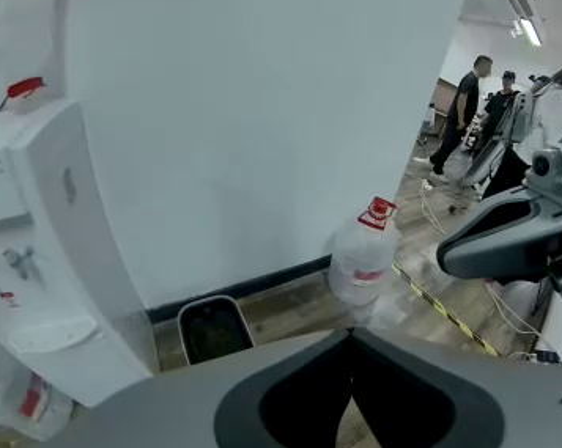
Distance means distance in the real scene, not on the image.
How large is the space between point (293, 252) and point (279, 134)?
22.01 inches

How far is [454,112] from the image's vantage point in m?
2.470

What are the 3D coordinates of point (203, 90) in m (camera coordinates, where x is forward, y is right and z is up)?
(0.558, -0.205, 0.327)

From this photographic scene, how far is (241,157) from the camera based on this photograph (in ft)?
2.352

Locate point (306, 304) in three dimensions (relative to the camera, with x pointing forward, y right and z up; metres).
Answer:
(1.107, 0.110, -0.383)

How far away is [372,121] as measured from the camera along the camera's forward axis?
0.827 meters

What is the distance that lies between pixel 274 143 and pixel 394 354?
0.724 meters

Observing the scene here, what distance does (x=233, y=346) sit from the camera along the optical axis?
0.770 m

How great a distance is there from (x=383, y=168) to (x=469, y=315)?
3.212ft

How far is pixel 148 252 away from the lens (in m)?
0.768

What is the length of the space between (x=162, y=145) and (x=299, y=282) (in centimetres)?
88.6

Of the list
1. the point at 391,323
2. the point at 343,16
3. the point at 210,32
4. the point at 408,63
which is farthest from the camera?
the point at 391,323

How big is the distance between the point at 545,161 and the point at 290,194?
0.789 metres

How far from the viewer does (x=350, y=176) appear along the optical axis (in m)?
0.964

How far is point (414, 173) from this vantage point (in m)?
2.675

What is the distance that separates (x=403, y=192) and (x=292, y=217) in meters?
1.776

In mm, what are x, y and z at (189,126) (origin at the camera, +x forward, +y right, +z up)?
(600, -245, 247)

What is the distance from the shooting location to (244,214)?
0.851 meters

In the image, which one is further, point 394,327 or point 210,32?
point 394,327

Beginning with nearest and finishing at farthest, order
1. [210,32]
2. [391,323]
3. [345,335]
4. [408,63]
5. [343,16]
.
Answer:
[345,335]
[210,32]
[343,16]
[408,63]
[391,323]

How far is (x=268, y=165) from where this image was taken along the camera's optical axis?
0.773 meters

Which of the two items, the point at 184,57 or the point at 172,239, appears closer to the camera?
the point at 184,57

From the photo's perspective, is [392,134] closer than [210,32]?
No
